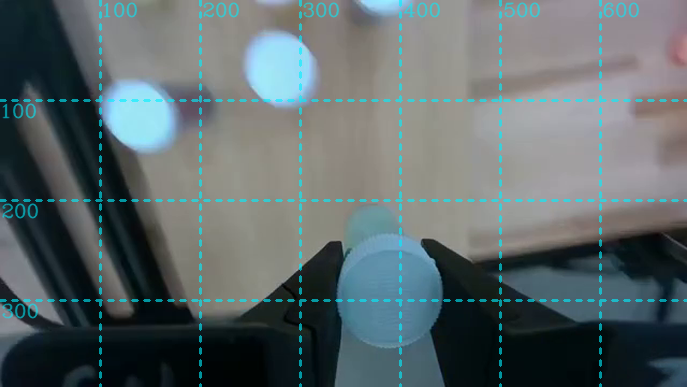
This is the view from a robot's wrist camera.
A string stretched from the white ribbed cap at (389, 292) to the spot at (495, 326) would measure 2.5 cm.
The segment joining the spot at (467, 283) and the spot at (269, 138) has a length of 15.5 cm.
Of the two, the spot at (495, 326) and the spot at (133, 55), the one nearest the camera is the spot at (495, 326).
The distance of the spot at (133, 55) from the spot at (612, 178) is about 34.2 cm.
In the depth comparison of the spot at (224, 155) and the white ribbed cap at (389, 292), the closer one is the white ribbed cap at (389, 292).
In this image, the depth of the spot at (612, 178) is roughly 27.3 cm.
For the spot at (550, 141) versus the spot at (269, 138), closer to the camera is the spot at (269, 138).
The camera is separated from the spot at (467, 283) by 7.4 cm.
